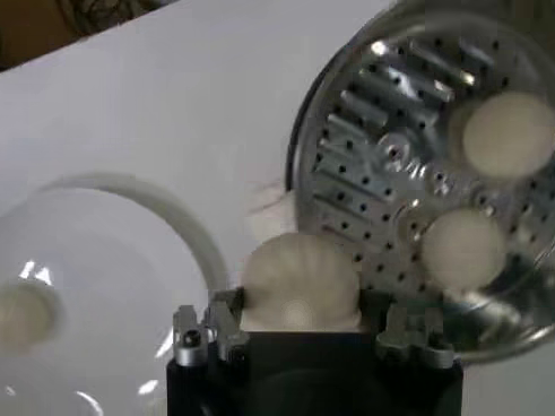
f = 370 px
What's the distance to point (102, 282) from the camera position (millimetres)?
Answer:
496 millimetres
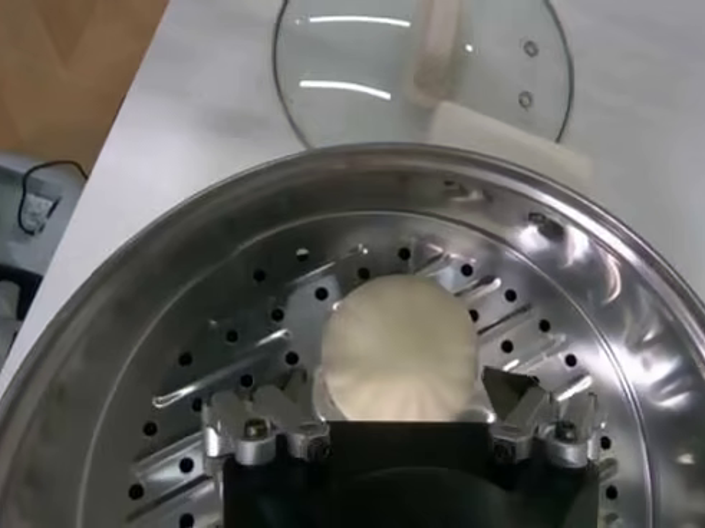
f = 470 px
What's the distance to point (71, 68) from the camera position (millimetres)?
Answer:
1224 millimetres
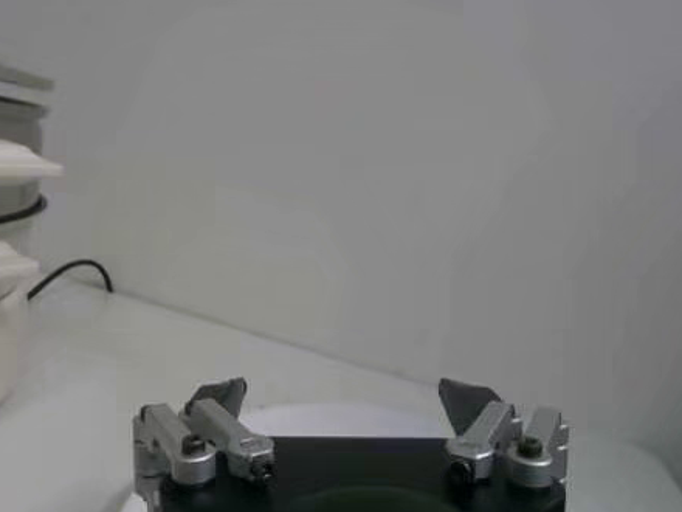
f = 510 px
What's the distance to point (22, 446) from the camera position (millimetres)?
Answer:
334 millimetres
